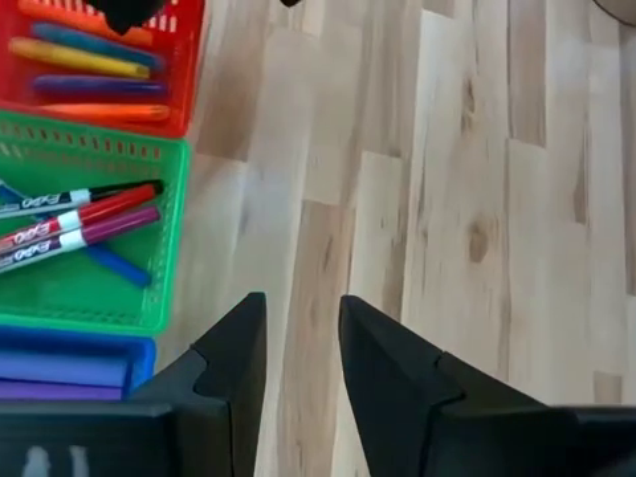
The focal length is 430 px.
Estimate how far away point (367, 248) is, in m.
0.33
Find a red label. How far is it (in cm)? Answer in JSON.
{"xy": [44, 229], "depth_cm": 25.1}
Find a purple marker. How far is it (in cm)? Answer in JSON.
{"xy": [105, 229], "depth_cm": 25.7}
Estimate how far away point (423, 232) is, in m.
0.34
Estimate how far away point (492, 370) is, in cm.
33.7
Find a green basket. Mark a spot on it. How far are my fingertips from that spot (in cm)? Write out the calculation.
Where the fingertips would meet: pixel (311, 317), depth ≈ 11.0 cm
Green basket: pixel (49, 154), depth ≈ 26.4 cm
Forward = object depth − fingertip depth = 26.4 − 11.0 = 15.4 cm
Right of the fingertips ≈ -14.8 cm
Down from the fingertips ≈ -7.4 cm
Total distance = √(forward² + right² + down²) = √(15.4² + (-14.8)² + (-7.4)²) = 22.6 cm
